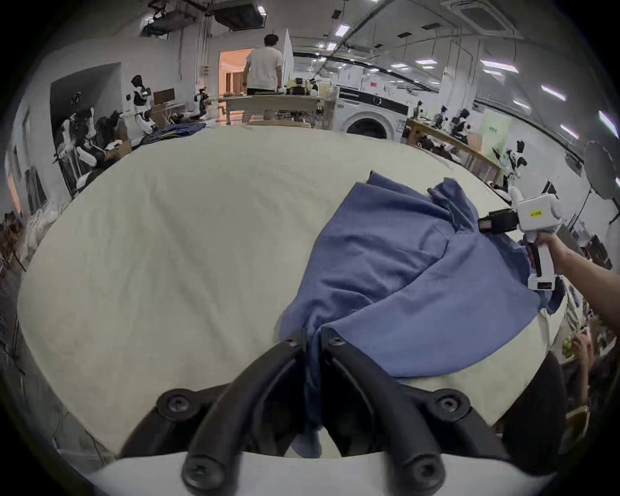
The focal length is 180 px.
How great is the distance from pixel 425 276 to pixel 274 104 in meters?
1.479

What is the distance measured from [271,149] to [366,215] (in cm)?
35.9

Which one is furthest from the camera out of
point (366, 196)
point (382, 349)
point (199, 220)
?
point (366, 196)

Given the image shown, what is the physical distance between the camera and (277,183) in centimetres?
31.3

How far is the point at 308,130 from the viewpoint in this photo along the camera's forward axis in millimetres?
748

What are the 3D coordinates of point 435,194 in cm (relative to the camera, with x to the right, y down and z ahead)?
(27.6, -12.0, 33.5)

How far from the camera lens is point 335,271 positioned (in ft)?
0.599

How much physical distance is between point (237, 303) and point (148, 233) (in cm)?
17.9

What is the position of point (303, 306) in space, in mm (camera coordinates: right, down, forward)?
(-6, 50, 152)

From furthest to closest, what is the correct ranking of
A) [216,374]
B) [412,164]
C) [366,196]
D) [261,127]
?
[261,127] → [412,164] → [366,196] → [216,374]

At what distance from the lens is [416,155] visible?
2.353 feet

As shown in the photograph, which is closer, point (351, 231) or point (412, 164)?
point (351, 231)

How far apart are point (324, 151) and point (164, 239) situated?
470 millimetres

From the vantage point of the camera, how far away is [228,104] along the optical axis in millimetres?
1048

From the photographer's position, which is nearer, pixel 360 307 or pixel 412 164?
pixel 360 307

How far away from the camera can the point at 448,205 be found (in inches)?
11.95

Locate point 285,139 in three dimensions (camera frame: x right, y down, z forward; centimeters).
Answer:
(-8.5, -38.3, 56.8)

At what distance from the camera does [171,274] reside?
16.0 cm

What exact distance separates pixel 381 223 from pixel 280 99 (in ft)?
4.416

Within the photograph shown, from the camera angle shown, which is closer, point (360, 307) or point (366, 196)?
point (360, 307)

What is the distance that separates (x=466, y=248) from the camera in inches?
8.71

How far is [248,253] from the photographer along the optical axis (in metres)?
0.193

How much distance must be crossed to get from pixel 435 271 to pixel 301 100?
4.650 feet
